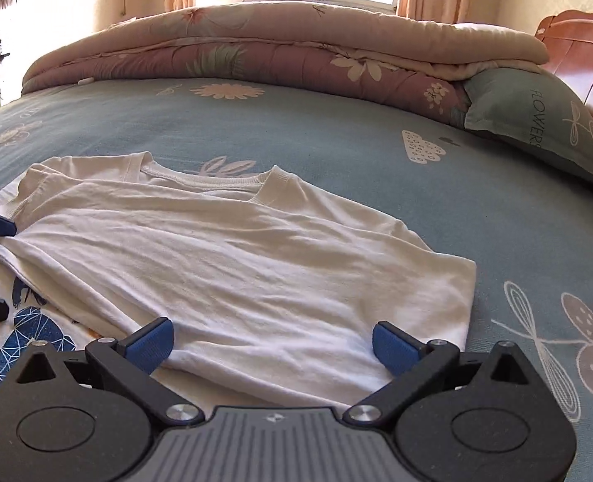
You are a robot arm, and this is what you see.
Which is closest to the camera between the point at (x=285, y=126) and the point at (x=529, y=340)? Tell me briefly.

The point at (x=529, y=340) is nearer.

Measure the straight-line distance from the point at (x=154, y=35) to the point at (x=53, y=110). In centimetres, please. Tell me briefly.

Somewhere around 37.2 cm.

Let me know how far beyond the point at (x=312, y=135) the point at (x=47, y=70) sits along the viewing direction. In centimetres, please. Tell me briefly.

Around 41.4 cm, I think.

